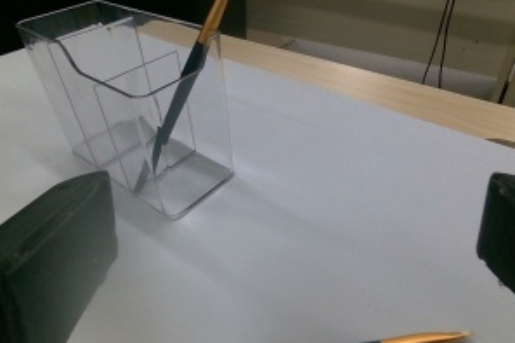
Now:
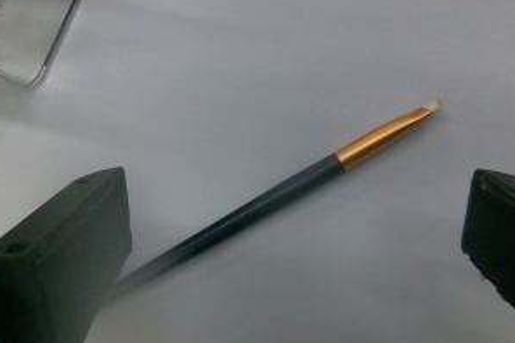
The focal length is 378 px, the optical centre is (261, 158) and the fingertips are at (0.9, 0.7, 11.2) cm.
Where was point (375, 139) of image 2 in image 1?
[416, 340]
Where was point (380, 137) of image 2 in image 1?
[419, 341]
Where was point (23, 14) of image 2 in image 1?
[187, 178]
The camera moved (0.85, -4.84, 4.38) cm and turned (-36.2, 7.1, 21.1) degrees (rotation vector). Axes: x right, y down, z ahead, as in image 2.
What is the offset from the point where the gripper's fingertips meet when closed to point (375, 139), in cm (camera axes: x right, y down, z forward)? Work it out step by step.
Match in image 1: (416, 340)
Lens distortion: small
With the camera's turn undone = (416, 340) rotated by (36.2, -7.1, -21.1) degrees = (365, 37)
Shift in y = 37 - 139 = -102 px
Pixels from centre = 37 - 158 = -121 px
Depth = (focal length · move down - pixels from centre · move ahead) / shift = (378 · (-4.84) - (-121) · 4.38) / (-102) = (-1829.52 - (-529.98)) / (-102) = -1299.54 / (-102) = 12.7 cm
Right of the camera = (x - centre x) · depth / focal length = (375 - 261) · 12.7 / 378 = 3.8 cm
Down from the camera = (y - centre y) · depth / focal length = (139 - 158) · 12.7 / 378 = -0.6 cm
From the fingertips = (right, down, depth) - fingertips = (3.8, -0.6, 12.7) - (0.9, 0.7, 11.2) = (2.9, -1.3, 1.5) cm
Between the fingers? no
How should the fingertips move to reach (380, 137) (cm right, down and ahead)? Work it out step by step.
Match in image 1: (419, 341)
Lens distortion: small
With the camera's turn undone = (419, 341) rotated by (36.2, -7.1, -21.1) degrees = (368, 37)
Shift in y = 37 - 137 = -100 px
Pixels from centre = 37 - 158 = -121 px
Depth = (focal length · move down - pixels from centre · move ahead) / shift = (378 · (-4.84) - (-121) · 4.38) / (-100) = (-1829.52 - (-529.98)) / (-100) = -1299.54 / (-100) = 13.0 cm
Right of the camera = (x - centre x) · depth / focal length = (380 - 261) · 13.0 / 378 = 4.1 cm
Down from the camera = (y - centre y) · depth / focal length = (137 - 158) · 13.0 / 378 = -0.7 cm
From the fingertips = (right, down, depth) - fingertips = (4.1, -0.7, 13.0) - (0.9, 0.7, 11.2) = (3.2, -1.4, 1.8) cm
Between the fingers? no
